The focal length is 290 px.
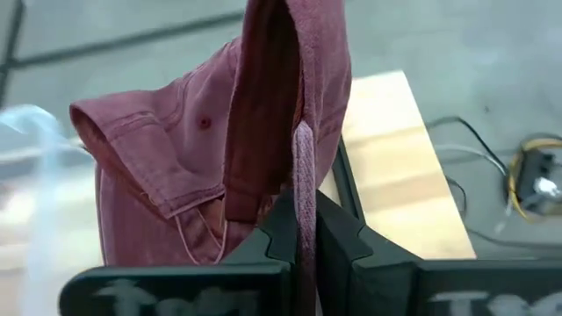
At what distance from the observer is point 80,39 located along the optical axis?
1.702 m

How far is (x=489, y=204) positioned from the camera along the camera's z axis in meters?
1.123

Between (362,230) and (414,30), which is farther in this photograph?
(414,30)

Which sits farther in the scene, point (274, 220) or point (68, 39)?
point (68, 39)

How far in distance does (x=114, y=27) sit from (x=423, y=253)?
79.14 inches

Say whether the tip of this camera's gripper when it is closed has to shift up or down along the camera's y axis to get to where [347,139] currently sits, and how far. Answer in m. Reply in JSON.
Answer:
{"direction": "up", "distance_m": 0.043}

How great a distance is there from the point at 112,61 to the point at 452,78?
1801 millimetres

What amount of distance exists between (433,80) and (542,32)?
23.65 inches

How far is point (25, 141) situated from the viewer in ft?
1.430

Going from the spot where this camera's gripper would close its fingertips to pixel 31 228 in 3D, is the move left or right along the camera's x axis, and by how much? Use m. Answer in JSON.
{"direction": "left", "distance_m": 0.352}

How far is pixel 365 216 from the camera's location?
0.343 metres

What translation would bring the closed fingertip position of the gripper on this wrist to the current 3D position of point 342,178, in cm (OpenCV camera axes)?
(6.7, 0.8, 24.7)

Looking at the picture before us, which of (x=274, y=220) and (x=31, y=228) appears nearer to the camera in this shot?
(x=274, y=220)

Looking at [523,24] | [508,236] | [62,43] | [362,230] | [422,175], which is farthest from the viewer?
[62,43]

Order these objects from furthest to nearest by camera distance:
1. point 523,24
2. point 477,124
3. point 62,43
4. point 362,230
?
point 62,43 > point 523,24 > point 477,124 > point 362,230

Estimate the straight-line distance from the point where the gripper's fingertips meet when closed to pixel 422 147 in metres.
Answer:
0.316

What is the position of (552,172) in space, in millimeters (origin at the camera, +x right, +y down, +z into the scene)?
(1096, 60, 1133)

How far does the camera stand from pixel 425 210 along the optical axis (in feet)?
1.117

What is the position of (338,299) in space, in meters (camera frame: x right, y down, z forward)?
(0.015, 0.036, 0.072)

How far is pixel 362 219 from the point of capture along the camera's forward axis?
33.5 centimetres

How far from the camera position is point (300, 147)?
0.277 ft

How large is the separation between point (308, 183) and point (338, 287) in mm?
28

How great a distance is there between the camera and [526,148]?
1.186 m

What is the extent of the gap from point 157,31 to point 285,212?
188.2cm

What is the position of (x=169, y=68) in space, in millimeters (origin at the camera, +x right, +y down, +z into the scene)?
(-601, -487, 1545)

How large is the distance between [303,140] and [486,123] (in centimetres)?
148.6

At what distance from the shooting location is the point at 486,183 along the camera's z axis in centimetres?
115.4
